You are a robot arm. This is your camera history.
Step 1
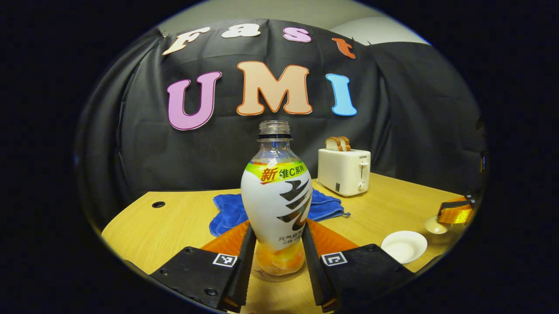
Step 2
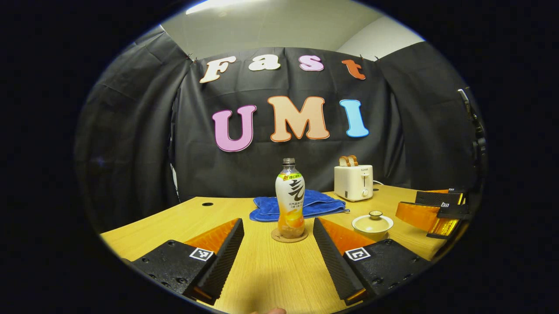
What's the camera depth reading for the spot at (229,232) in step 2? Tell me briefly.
It's about 11.1 cm away.
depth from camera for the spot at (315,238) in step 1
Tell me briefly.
About 9.7 cm from the camera.
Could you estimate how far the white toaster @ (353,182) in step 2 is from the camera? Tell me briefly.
Looks like 50.2 cm.
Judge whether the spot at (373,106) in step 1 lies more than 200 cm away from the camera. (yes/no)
no
